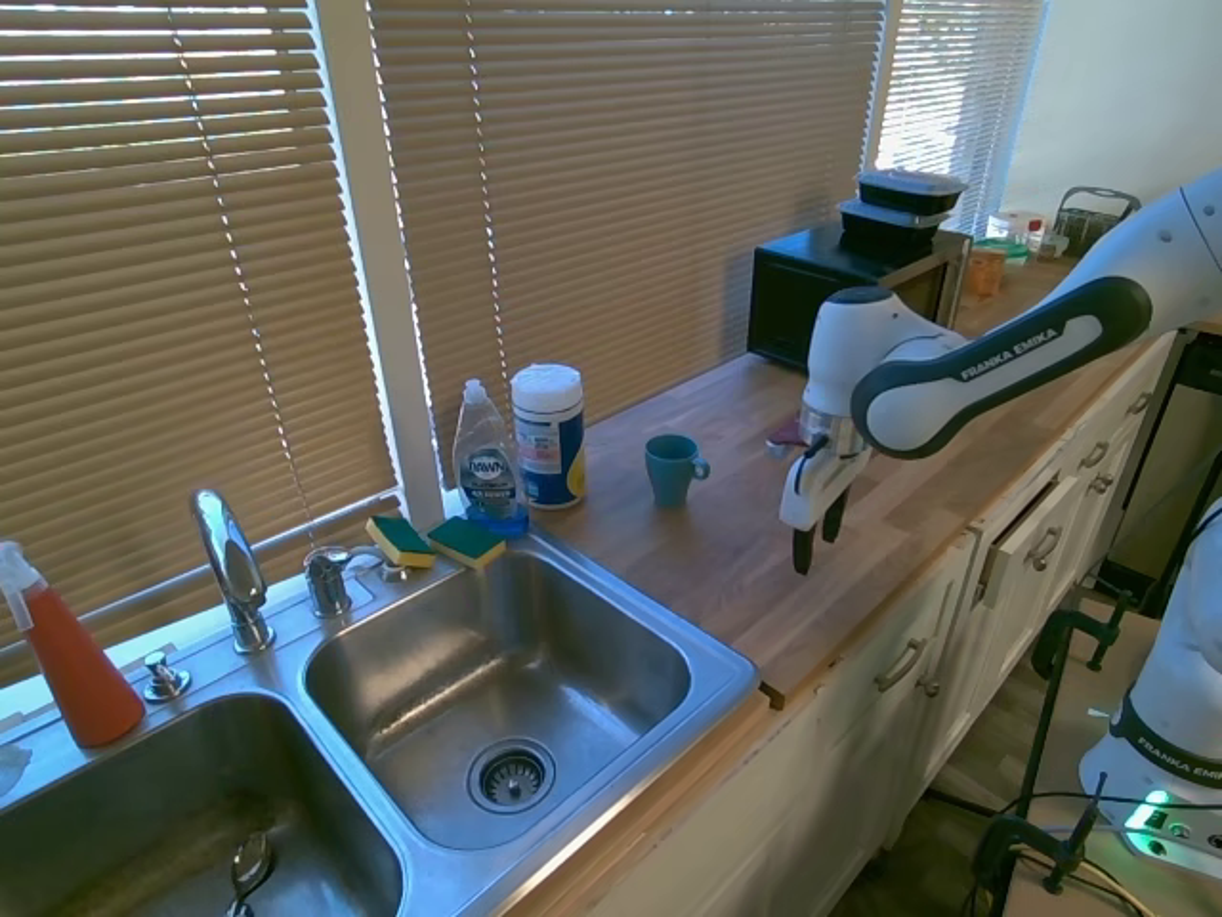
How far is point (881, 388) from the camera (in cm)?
73.3
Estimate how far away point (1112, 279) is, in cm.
63.2
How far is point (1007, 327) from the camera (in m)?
0.675
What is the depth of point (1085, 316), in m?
0.640
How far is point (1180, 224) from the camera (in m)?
0.620
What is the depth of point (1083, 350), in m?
0.649
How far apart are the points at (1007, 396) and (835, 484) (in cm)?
25.6
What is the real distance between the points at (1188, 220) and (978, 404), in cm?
20.8
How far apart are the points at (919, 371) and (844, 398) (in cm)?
13.5
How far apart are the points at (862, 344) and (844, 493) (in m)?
0.241
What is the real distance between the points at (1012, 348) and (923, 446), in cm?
11.7
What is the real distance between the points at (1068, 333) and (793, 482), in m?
0.303
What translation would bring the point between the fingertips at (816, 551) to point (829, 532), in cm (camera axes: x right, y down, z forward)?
2.4, -2.3, 2.3
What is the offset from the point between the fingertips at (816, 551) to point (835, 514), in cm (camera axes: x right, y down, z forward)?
2.7, -4.6, 0.6
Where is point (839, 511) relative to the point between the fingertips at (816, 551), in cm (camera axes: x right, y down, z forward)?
3.0, -5.2, 0.1
